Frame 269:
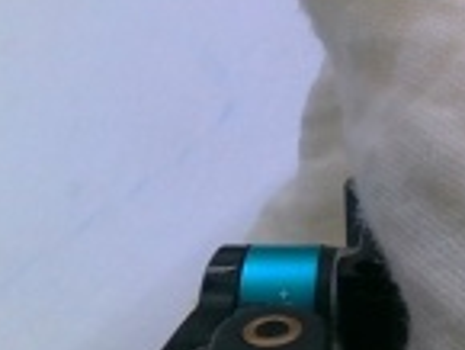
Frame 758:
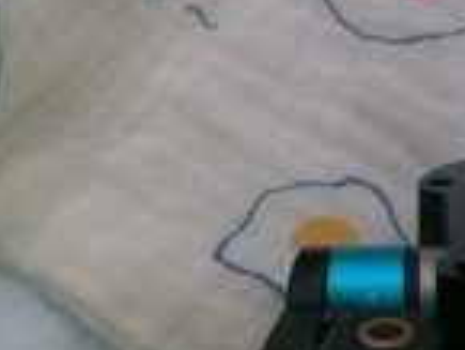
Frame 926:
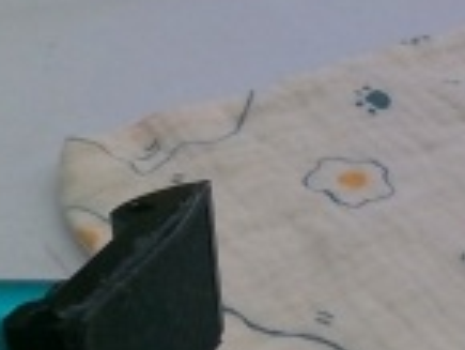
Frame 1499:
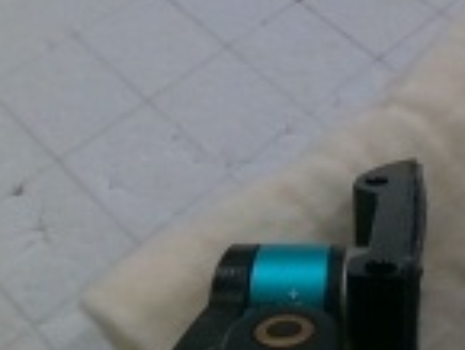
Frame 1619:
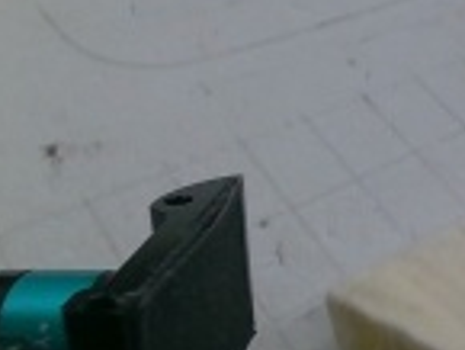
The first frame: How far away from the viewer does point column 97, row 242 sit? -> 214 millimeters
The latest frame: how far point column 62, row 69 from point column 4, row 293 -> 122 millimeters
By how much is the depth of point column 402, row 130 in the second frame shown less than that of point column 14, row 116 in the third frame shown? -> 135 millimeters
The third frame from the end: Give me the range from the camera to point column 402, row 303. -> 195 millimeters
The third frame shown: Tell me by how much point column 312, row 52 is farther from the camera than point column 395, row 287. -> 101 millimeters
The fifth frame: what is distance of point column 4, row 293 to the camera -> 87 millimeters
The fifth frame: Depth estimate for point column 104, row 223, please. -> 168 millimeters
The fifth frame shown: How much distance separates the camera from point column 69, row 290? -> 84 millimeters
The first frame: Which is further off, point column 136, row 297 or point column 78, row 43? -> Point column 78, row 43
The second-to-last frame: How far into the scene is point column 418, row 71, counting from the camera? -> 122 millimeters
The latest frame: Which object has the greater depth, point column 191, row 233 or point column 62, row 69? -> Point column 62, row 69
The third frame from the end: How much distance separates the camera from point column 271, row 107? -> 269 millimeters
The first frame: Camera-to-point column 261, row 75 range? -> 268 millimeters
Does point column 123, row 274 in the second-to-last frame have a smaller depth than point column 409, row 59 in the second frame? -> Yes
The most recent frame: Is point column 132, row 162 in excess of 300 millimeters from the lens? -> No
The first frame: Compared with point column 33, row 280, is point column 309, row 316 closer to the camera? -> Yes
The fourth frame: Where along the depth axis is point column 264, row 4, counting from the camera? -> 154 millimeters
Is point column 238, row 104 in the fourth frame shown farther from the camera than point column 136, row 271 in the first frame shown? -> No
